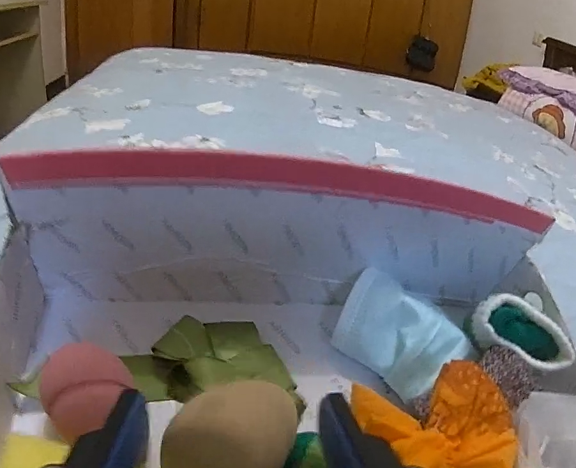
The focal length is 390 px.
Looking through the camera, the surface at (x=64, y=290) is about 178 mm away.
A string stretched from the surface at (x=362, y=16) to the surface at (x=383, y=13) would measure 163 mm.
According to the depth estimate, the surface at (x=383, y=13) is 2448 mm from the camera.
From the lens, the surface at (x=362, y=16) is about 2453 mm away.
